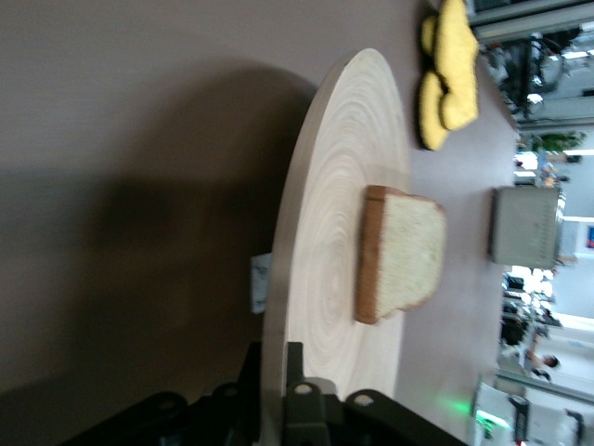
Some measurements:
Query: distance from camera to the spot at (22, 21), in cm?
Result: about 11.9 cm
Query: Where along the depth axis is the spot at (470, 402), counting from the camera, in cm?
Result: about 110.6 cm
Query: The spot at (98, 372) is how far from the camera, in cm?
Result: about 14.9 cm
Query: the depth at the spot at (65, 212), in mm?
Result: about 134 mm
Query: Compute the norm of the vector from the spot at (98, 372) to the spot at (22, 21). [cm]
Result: about 13.2 cm
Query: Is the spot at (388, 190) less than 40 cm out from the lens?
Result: yes
